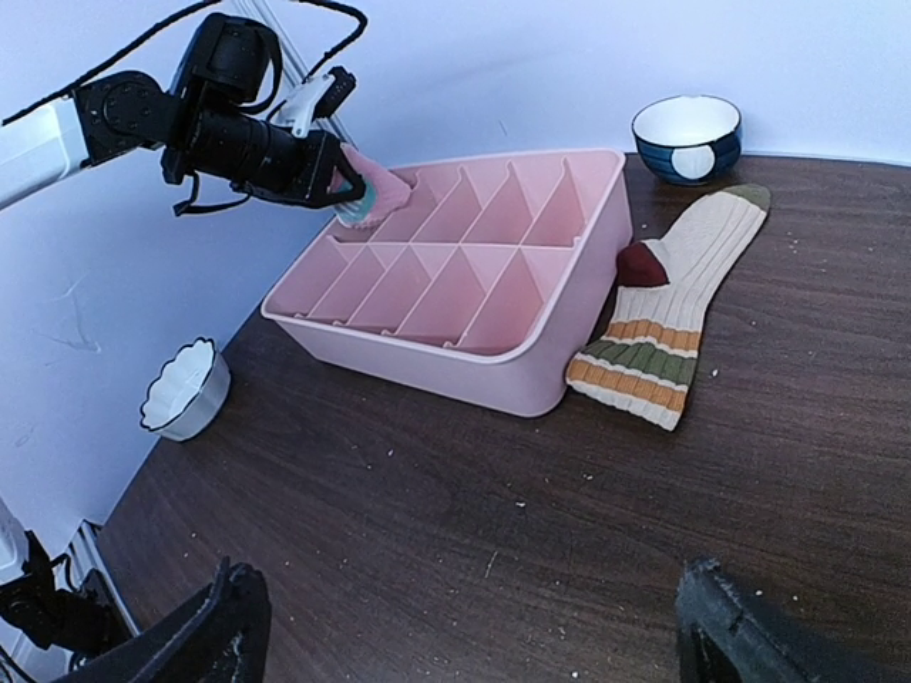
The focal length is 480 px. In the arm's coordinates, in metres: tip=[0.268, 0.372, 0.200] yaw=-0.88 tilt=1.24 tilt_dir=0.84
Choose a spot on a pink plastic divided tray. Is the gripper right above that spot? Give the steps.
Pink plastic divided tray: pixel (491, 219)
Spot straight below the gripper: (613, 665)
Gap right in the image ≈ -0.027 m
Gap up in the image ≈ 0.360 m
Image right, in the arm's axes = (cos(yaw), sin(yaw)) = (cos(-0.88), sin(-0.88)) = (0.637, -0.771)
Image up, in the arm's axes = (-sin(yaw), cos(yaw)) = (0.771, 0.637)
Move = gap right × image right + gap up × image up = -0.027 × (0.637, -0.771) + 0.360 × (0.771, 0.637) = (0.260, 0.250) m
Goal = tip + move = (0.268, 0.372) + (0.260, 0.250) = (0.528, 0.622) m
Length of the move = √(0.260² + 0.250²) = 0.361 m
Lined up (within 0.02 m)? 0.361 ≥ 0.02, so no
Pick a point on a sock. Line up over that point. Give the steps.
Sock: pixel (636, 369)
Spot straight below the gripper: (613, 665)
Gap right in the image ≈ 0.051 m
Gap up in the image ≈ 0.177 m
Image right, in the arm's axes = (cos(yaw), sin(yaw)) = (cos(-0.88), sin(-0.88)) = (0.637, -0.771)
Image up, in the arm's axes = (-sin(yaw), cos(yaw)) = (0.771, 0.637)
Move = gap right × image right + gap up × image up = 0.051 × (0.637, -0.771) + 0.177 × (0.771, 0.637) = (0.169, 0.073) m
Goal = tip + move = (0.268, 0.372) + (0.169, 0.073) = (0.437, 0.445) m
Length of the move = √(0.169² + 0.073²) = 0.184 m
Lined up already (within 0.02 m)? 0.184 ≥ 0.02, so no
